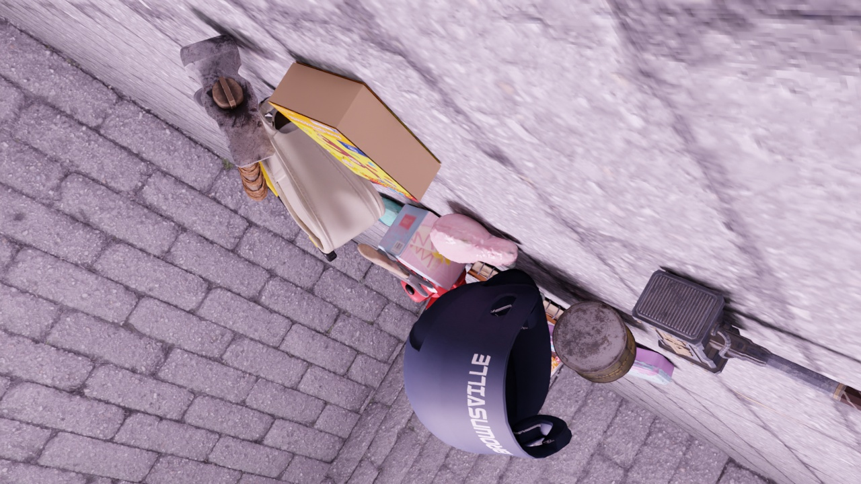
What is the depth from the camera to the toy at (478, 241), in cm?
72.4
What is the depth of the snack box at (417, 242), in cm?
88.1
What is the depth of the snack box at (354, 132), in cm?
52.6
